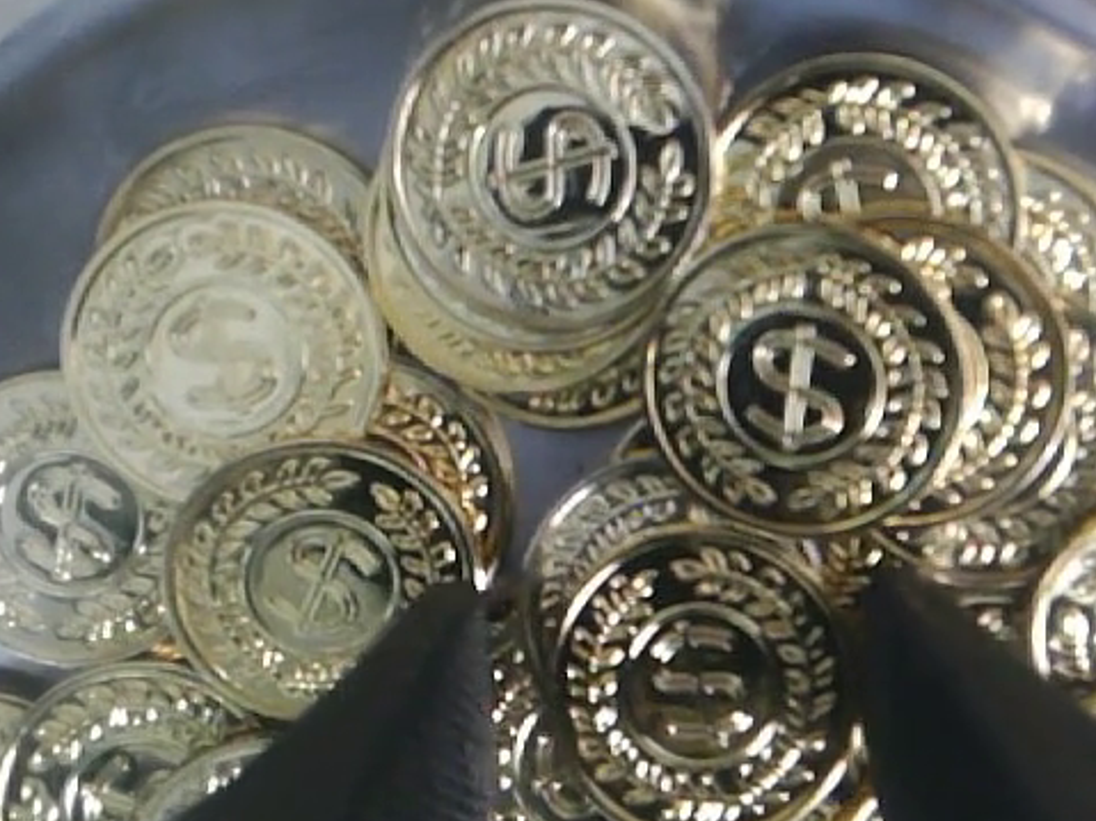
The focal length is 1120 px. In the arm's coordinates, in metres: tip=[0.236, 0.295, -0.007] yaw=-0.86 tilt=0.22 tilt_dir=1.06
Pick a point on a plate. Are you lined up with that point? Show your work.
Plate: at (275, 26)
Going straight down, the gripper lands at: (674, 634)
Error right in the picture ≈ -0.045 m
Error up in the picture ≈ 0.065 m
Picture right, in the arm's axes = (cos(yaw), sin(yaw)) = (cos(-0.86), sin(-0.86)) = (0.652, -0.758)
Picture up, in the arm's axes = (-sin(yaw), cos(yaw)) = (0.758, 0.652)
Move = error right × picture right + error up × picture up = -0.045 × (0.652, -0.758) + 0.065 × (0.758, 0.652) = (0.020, 0.076) m
Goal = tip + move = (0.236, 0.295) + (0.020, 0.076) = (0.256, 0.371) m
Length of the move = √(0.020² + 0.076²) = 0.079 m
Lined up (within 0.02 m)? 0.079 ≥ 0.02, so no
